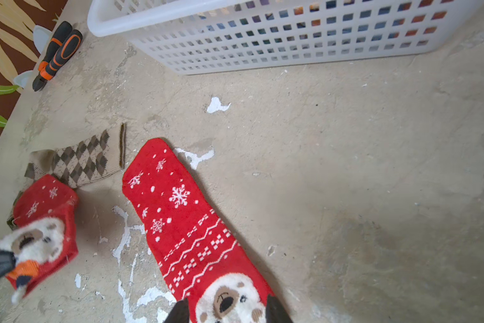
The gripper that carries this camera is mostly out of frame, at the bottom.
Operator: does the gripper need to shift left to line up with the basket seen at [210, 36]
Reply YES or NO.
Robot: YES
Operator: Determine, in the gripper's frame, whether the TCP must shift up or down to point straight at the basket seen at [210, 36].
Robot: up
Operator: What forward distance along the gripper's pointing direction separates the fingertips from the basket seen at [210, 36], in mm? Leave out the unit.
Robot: 172
